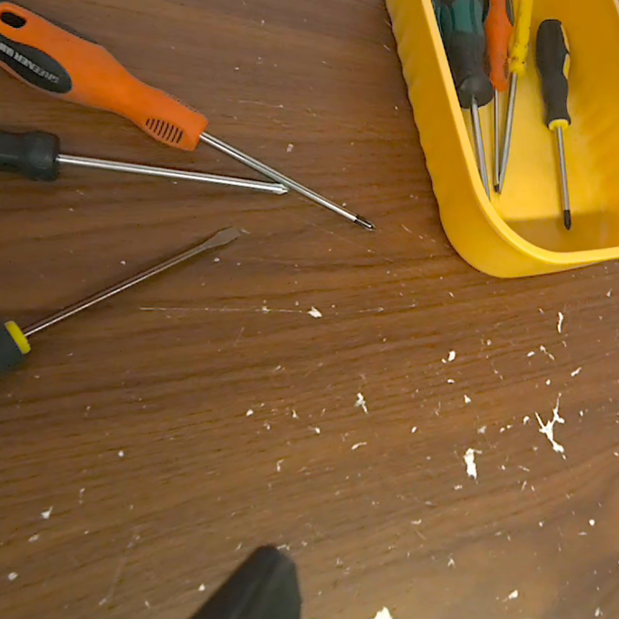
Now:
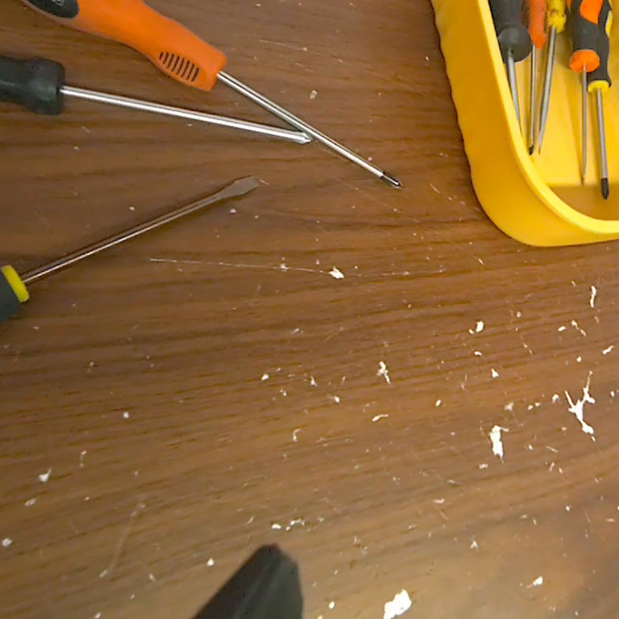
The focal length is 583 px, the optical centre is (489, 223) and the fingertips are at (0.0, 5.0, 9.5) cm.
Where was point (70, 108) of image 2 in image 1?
[65, 174]
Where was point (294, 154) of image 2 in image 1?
[273, 204]
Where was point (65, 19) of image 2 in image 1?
[60, 94]
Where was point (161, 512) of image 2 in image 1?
[155, 542]
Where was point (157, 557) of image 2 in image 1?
[152, 584]
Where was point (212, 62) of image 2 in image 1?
[194, 125]
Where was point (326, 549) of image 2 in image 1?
[310, 571]
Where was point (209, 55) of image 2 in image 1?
[192, 119]
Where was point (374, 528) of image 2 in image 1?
[355, 550]
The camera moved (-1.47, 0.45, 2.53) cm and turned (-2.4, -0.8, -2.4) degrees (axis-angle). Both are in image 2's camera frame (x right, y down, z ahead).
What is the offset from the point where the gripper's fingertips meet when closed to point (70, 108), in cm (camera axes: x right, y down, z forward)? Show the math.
Same point in image 1: (65, 174)
Lens distortion: small, but non-square pixels can throw off triangulation
Depth ≈ 24.6 cm
Right of the camera ≈ -17.7 cm
Down from the camera ≈ -4.6 cm
From the fingertips = (right, down, depth) - fingertips = (-17.7, -4.6, 24.6) - (0.0, 5.0, 9.5) = (-17.7, -9.6, 15.1) cm
Between the fingers? no
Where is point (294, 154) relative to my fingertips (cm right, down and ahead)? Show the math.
Same point in image 1: (273, 204)
Lens distortion: small, but non-square pixels can throw off triangulation
Depth ≈ 29.0 cm
Right of the camera ≈ -9.7 cm
Down from the camera ≈ -3.2 cm
From the fingertips = (right, down, depth) - fingertips = (-9.7, -3.2, 29.0) - (0.0, 5.0, 9.5) = (-9.7, -8.2, 19.5) cm
Between the fingers? no
